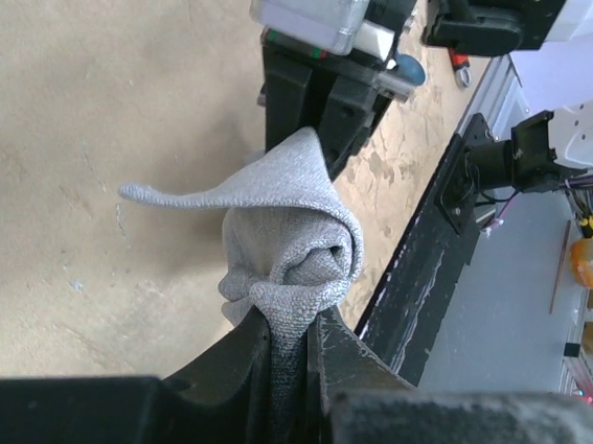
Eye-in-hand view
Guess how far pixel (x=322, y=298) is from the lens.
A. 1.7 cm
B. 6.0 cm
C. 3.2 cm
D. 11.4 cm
D
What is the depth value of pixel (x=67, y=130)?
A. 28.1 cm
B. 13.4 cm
A
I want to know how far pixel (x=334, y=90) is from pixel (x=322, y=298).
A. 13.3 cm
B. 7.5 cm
A
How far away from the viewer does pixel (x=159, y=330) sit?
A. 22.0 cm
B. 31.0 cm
B
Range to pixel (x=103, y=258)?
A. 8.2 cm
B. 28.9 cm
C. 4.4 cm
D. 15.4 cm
B
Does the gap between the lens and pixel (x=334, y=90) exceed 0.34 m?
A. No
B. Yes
A
